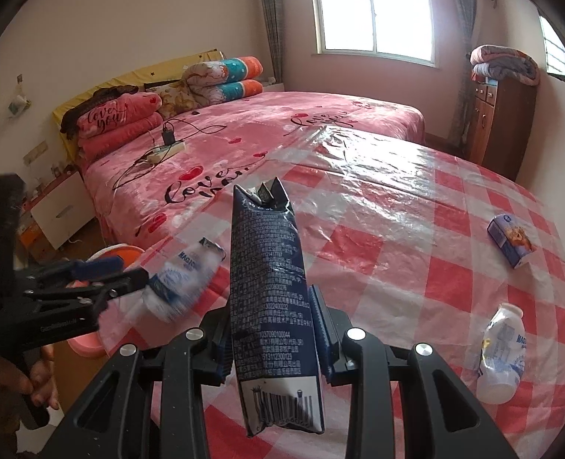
What is the distance between the camera and the surface at column 172, row 61 in m? 1.63 meters
Need the closer of the surface at column 300, row 321 and the surface at column 225, row 291 to the camera. The surface at column 300, row 321
Out of the surface at column 413, row 235 and the surface at column 300, row 281, which one is the farther away? The surface at column 413, row 235
What is the depth value of the surface at column 222, row 49 in m? 2.00 meters
Could you tell me how far apart the surface at column 300, row 281 and the surface at column 413, row 235 really are in m? 0.20 meters
Say how far the surface at column 300, row 321 is from the surface at column 222, row 49. Use m. 2.97 meters
